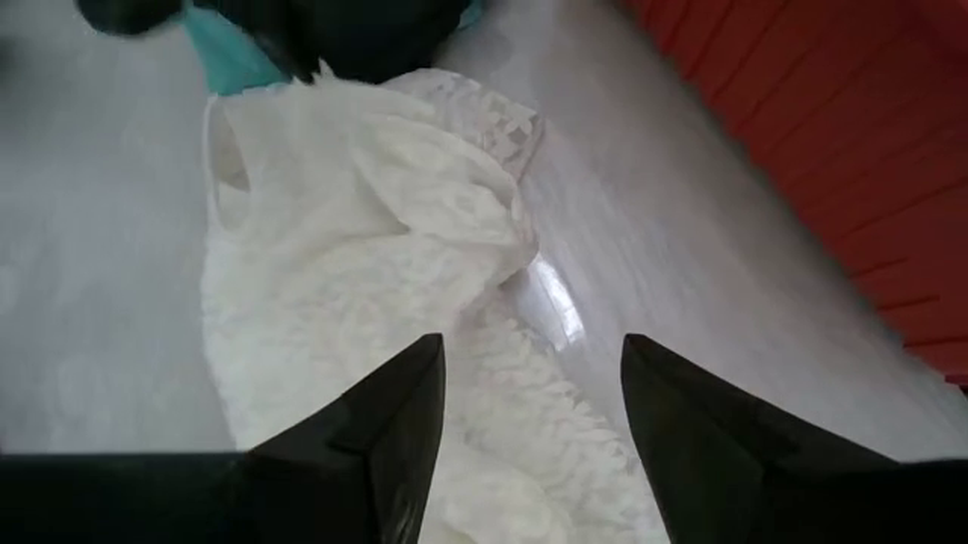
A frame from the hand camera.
[INFO] the white garment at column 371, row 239 sideways distance from gripper: 109 millimeters left
[INFO] gripper advance to level with the white garment: 306 millimeters
